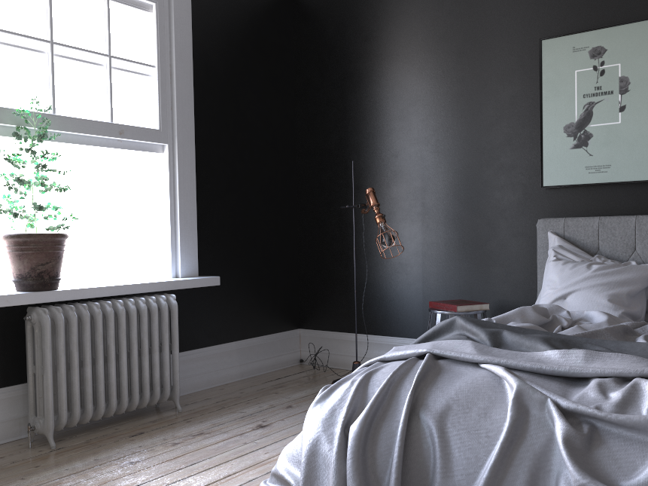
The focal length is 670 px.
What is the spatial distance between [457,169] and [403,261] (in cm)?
89

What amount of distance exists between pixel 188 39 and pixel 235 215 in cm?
144

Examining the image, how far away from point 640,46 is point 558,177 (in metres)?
0.99

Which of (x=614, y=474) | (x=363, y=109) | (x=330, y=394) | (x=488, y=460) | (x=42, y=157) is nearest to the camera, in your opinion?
(x=614, y=474)

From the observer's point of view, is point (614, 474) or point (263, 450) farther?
point (263, 450)

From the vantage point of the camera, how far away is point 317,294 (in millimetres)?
6184

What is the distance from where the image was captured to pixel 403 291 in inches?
222

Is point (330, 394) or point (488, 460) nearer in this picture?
point (488, 460)

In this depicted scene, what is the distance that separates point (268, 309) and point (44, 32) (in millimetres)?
2892

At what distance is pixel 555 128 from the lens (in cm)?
481

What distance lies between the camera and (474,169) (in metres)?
5.24

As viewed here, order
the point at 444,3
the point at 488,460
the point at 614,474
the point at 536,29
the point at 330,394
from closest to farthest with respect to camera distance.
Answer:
the point at 614,474 < the point at 488,460 < the point at 330,394 < the point at 536,29 < the point at 444,3

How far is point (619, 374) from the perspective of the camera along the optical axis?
7.69 feet

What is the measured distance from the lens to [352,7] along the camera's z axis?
5883mm

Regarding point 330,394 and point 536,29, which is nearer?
point 330,394

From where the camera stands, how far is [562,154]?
4780mm

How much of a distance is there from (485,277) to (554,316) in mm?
1730

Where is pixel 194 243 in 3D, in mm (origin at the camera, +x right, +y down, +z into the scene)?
(-986, 0, 5081)

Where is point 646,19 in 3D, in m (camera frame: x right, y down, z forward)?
(2.12, -1.47, 4.44)

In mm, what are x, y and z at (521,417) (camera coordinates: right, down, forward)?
(677, 598, 2274)

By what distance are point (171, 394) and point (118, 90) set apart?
2.14 metres

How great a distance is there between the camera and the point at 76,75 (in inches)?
171

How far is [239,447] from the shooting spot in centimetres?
381
